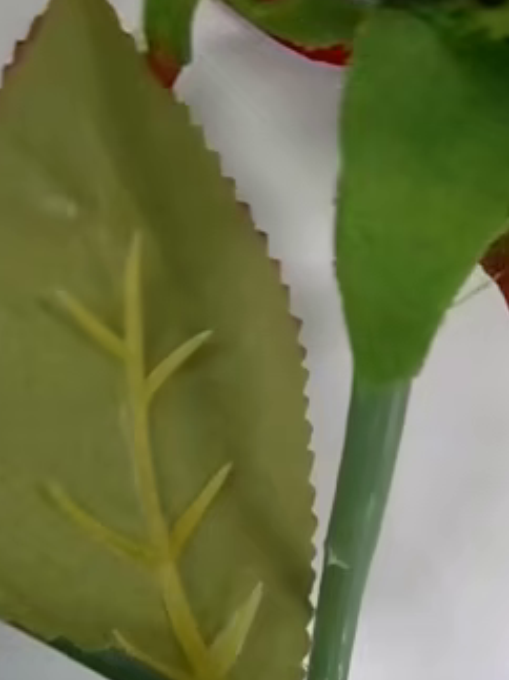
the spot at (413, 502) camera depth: 11.5 centimeters
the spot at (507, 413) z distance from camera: 11.5 centimeters
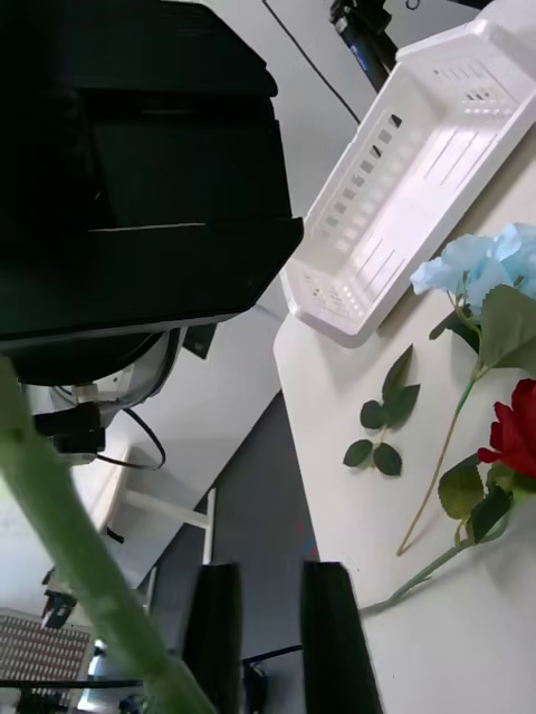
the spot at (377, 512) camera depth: 44.6 centimeters
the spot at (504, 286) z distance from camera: 29.9 centimeters
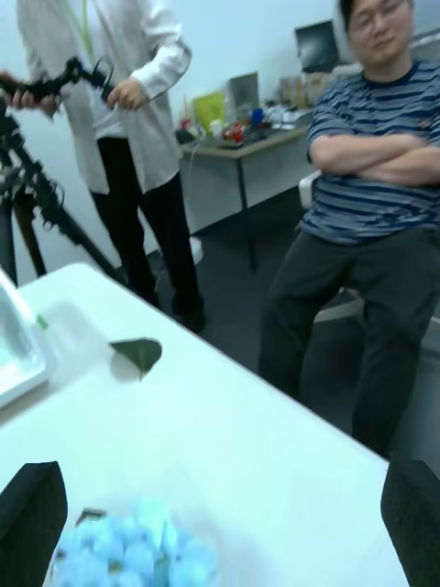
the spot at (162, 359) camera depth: 58.4 centimeters
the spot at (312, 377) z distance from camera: 143.5 centimeters
